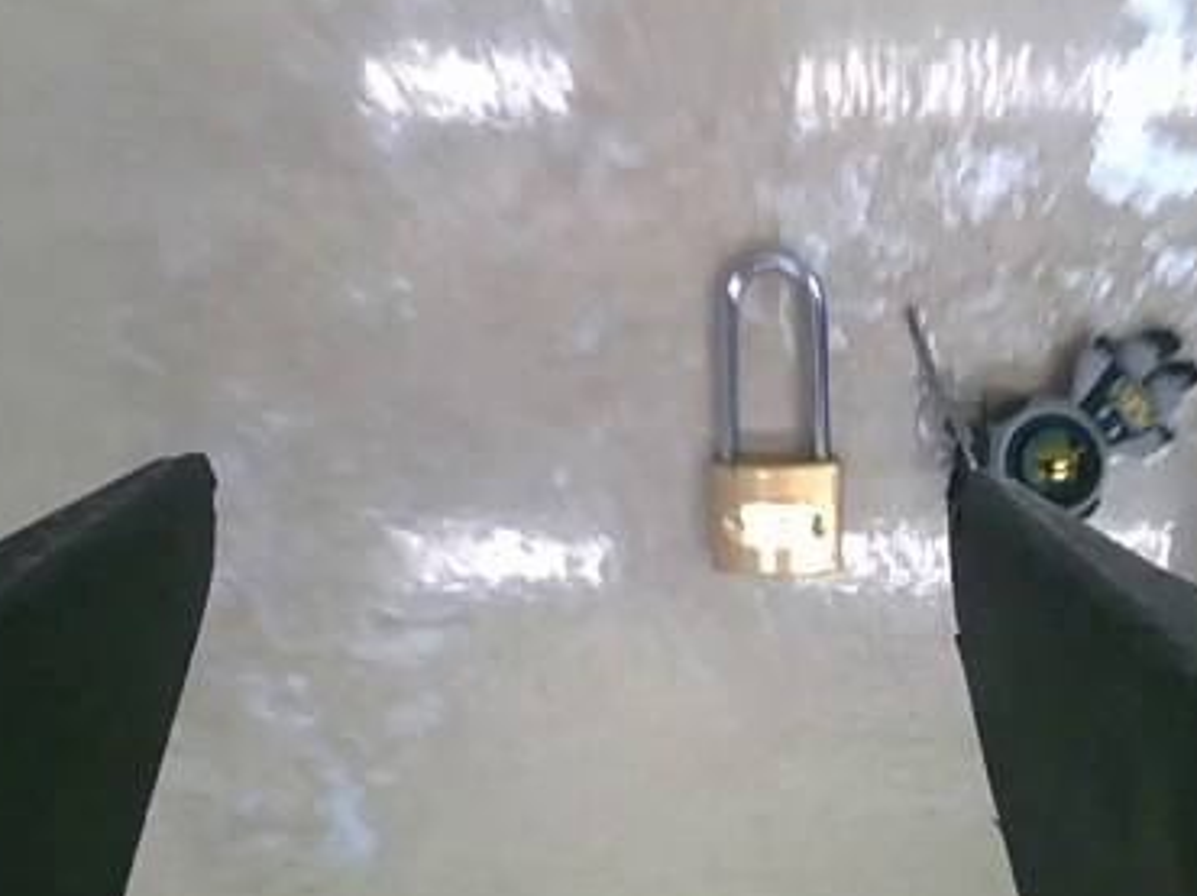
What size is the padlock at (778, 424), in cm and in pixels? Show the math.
True span ≈ 7.5 cm
Edge pixels: (778, 250), (778, 577)
Span in pixels = 577 - 250 = 327 px
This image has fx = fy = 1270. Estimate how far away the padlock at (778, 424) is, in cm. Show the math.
Distance from the camera = focal length · true span / span in pixels = 1270 · 7.5 / 327 = 29.1 cm
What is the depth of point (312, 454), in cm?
30.0
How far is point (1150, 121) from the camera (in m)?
0.284
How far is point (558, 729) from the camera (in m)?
0.308
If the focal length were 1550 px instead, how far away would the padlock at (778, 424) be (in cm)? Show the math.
Distance from the camera = focal length · true span / span in pixels = 1550 · 7.5 / 327 = 35.6 cm
